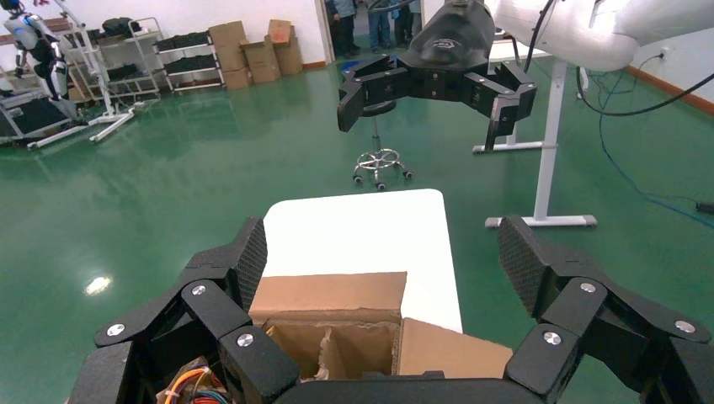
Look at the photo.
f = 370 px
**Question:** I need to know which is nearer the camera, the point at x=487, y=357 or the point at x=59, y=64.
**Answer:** the point at x=487, y=357

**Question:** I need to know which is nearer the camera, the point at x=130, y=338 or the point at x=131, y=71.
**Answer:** the point at x=130, y=338

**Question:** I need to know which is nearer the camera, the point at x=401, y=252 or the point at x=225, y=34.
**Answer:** the point at x=401, y=252

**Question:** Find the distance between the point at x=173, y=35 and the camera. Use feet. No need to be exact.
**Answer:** 17 feet

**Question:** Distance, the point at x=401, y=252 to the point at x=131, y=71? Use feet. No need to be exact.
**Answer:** 20 feet

